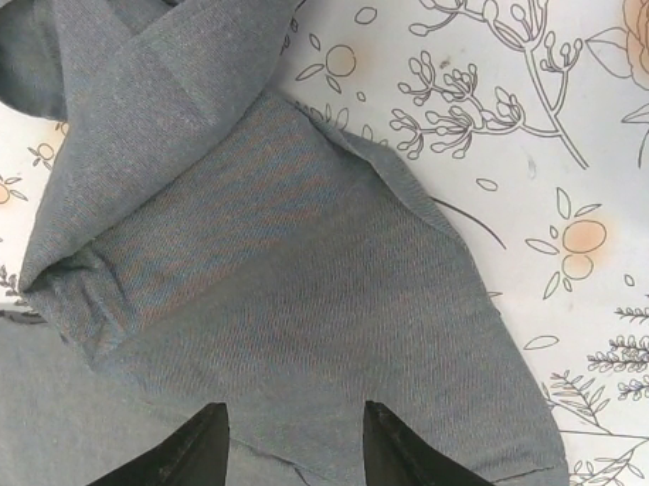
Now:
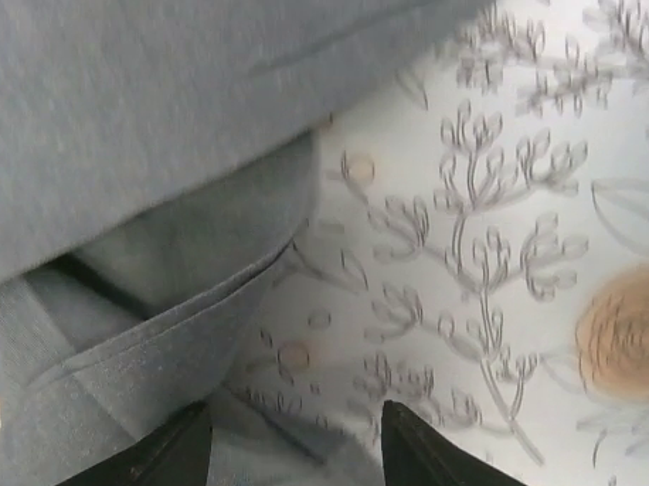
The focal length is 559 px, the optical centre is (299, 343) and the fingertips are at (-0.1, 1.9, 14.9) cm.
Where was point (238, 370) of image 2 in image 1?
[286, 79]
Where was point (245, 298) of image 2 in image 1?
out of view
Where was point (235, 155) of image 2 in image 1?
out of view
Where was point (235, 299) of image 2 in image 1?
out of view
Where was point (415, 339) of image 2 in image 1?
[460, 28]
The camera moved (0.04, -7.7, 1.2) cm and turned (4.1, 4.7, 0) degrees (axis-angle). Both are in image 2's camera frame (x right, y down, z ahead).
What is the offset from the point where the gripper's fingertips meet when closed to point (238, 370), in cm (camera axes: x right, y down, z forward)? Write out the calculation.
In image 1: (286, 79)
Lens distortion: small
Without the rotation = (286, 79) rotated by (-4.1, -4.7, 0) degrees = (241, 125)
Parallax in y = 125 - 370 = -245 px
Pixels from centre = 125 - 343 = -218 px
Depth = (focal length × move down - pixels from centre × move ahead) / parallax = (559 × (-7.7) - (-218) × 1.2) / (-245) = (-4304.3 - (-261.6)) / (-245) = -4042.7 / (-245) = 16.5 cm
Right of the camera = (x - centre x) × depth / focal length = (238 - 299) × 16.5 / 559 = -1.8 cm
Down from the camera = (y - centre y) × depth / focal length = (370 - 343) × 16.5 / 559 = 0.8 cm
From the fingertips = (right, down, depth) - fingertips = (-1.8, 0.8, 16.5) - (-0.1, 1.9, 14.9) = (-1.7, -1.1, 1.6) cm
If I closed now, would that point be between the fingertips? no
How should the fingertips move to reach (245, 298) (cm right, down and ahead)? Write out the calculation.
In image 1: out of view, so can't triangulate
Estimated depth ≈ 14.4 cm
Right of the camera = (x - centre x) × depth / focal length = (245 - 299) × 14.4 / 559 = -1.4 cm
Down from the camera = (y - centre y) × depth / focal length = (298 - 343) × 14.4 / 559 = -1.2 cm
From the fingertips = (right, down, depth) - fingertips = (-1.4, -1.2, 14.4) - (-0.1, 1.9, 14.9) = (-1.3, -3.1, -0.5) cm
If I closed now, would that point be between the fingertips? no
